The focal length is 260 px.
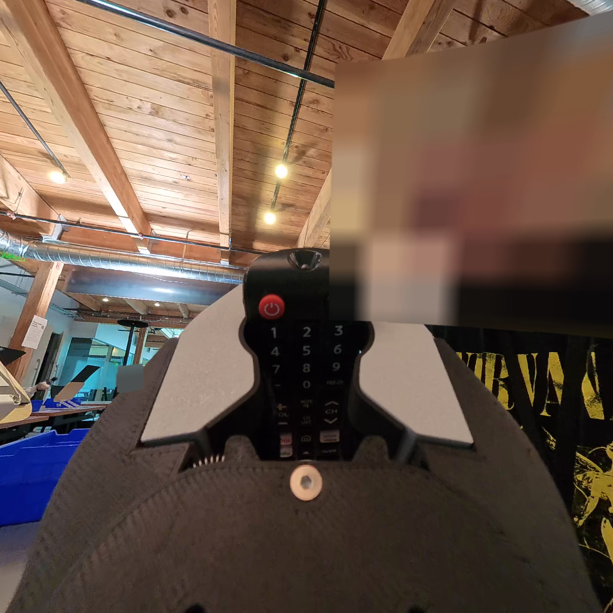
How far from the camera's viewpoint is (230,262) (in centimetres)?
459.8

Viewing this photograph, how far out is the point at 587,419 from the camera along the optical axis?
23.7cm

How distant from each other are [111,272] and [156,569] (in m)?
5.400

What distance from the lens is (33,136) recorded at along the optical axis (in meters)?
2.686

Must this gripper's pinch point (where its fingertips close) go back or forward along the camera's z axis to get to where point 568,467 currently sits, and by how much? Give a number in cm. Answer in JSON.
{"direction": "forward", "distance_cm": 10.0}

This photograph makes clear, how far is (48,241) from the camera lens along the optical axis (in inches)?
151.26

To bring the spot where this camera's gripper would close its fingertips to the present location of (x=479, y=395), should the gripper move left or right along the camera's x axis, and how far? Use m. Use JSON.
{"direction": "right", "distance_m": 0.046}

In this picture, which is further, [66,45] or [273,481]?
[66,45]

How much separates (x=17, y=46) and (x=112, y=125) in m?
0.880

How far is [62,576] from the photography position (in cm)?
4.1

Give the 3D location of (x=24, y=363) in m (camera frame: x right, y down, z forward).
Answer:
(-3.811, 0.773, 3.471)

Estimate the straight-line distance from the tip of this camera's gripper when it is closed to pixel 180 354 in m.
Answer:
0.077

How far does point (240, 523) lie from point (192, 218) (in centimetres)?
442.4

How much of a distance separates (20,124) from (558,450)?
4333 millimetres

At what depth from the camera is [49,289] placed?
3.791 m

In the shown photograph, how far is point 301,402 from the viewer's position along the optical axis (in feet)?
0.366

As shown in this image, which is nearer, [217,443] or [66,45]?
[217,443]

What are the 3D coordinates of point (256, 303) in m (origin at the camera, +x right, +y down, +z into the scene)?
(-0.019, -0.001, 0.096)

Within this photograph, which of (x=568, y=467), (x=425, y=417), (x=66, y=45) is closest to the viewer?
(x=425, y=417)

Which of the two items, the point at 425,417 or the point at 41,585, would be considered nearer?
the point at 41,585

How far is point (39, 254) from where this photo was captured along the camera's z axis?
11.503ft

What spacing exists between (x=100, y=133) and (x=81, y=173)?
36.26 inches

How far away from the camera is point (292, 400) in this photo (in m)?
0.111

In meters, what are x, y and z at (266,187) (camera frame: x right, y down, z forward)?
(-0.509, -1.528, 3.296)

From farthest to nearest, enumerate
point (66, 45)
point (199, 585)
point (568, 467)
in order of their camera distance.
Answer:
1. point (66, 45)
2. point (568, 467)
3. point (199, 585)

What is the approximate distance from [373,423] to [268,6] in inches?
106.29

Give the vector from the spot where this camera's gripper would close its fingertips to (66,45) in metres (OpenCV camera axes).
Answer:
(-1.837, -1.992, 1.827)
